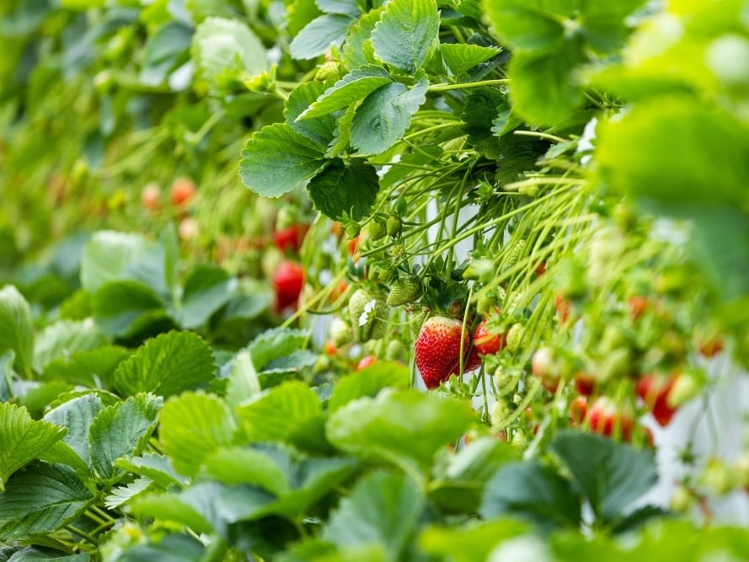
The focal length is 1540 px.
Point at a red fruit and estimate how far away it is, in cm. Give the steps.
Location: (440, 350)
Edge pixels: (430, 388), (446, 318)
Size in pixels = √((446 − 430)² + (388 − 318)²) = 72 px
Real size ≈ 4.3 cm
Distance from the camera = focal length × real size / size in pixels = 1540 × 4.3 / 72 = 92.0 cm
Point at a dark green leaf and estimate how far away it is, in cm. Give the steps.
Location: (606, 471)
Edge pixels: (554, 440), (644, 494)
Size in pixels = √((644 − 554)² + (494 − 440)²) = 105 px
Real size ≈ 4.7 cm
Distance from the camera = focal length × real size / size in pixels = 1540 × 4.7 / 105 = 68.9 cm
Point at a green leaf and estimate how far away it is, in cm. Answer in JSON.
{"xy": [686, 152], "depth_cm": 58.2}
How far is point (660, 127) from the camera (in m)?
0.58
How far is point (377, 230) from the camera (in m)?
0.91
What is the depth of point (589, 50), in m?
0.73
